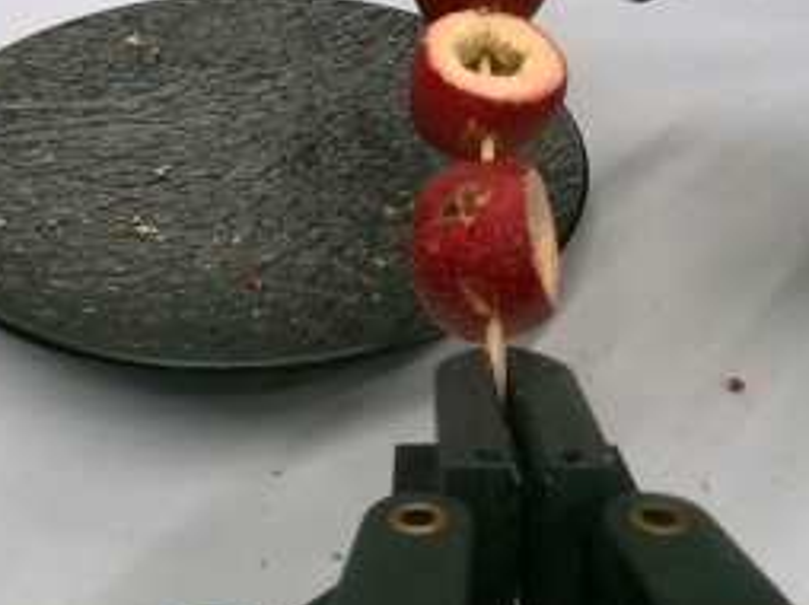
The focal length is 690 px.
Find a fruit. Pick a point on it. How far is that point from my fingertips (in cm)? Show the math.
Where the fingertips would meet: at (486, 415), depth ~ 11.4 cm
Fruit: at (488, 65), depth ~ 11.5 cm
Ahead = object depth - fingertip depth = 11.5 - 11.4 = 0.1 cm
Right of the fingertips ~ 0.1 cm
Down from the fingertips ~ -5.8 cm
Distance = sqrt(ahead**2 + right**2 + down**2) = sqrt(0.1**2 + 0.1**2 + (-5.8)**2) = 5.8 cm
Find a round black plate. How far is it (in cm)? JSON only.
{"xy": [160, 170], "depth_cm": 22.2}
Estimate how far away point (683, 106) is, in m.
0.300
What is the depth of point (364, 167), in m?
0.233
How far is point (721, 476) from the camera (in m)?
0.175
